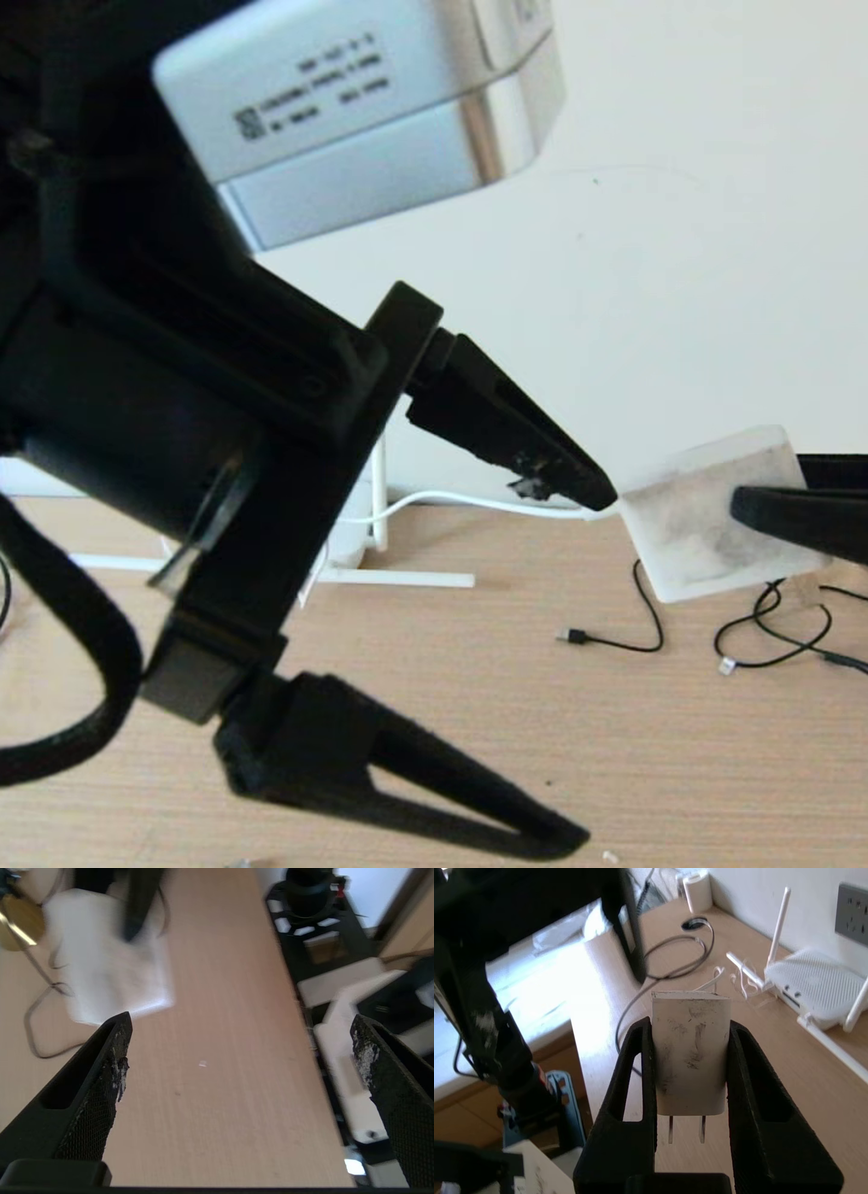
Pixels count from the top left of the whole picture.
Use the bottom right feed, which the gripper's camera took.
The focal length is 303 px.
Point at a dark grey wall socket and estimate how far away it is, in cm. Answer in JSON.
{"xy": [860, 914], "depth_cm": 48.8}
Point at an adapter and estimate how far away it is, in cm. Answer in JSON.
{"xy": [690, 1056], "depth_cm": 10.9}
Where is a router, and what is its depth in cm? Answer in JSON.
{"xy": [817, 985], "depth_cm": 57.3}
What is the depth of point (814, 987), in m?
0.571
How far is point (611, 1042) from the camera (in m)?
0.706
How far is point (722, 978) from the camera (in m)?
0.739
